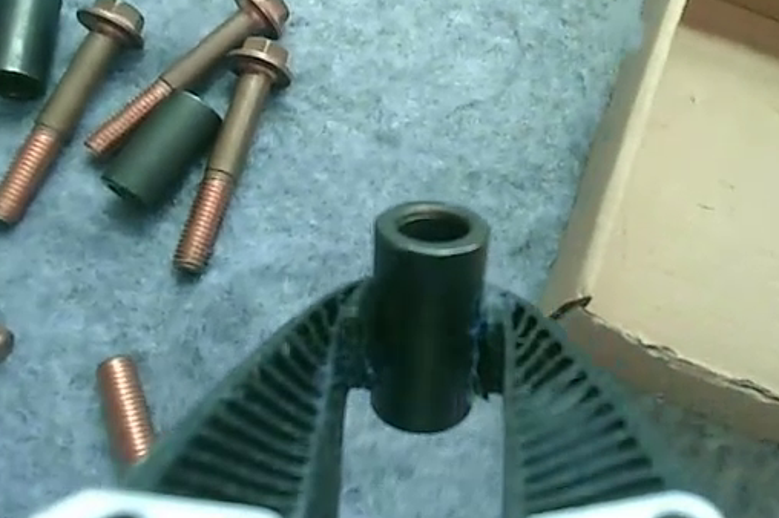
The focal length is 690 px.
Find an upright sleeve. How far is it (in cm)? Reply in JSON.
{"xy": [430, 262], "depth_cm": 10.5}
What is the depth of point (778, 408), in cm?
15.7
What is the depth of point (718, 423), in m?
0.196
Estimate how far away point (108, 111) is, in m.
0.215
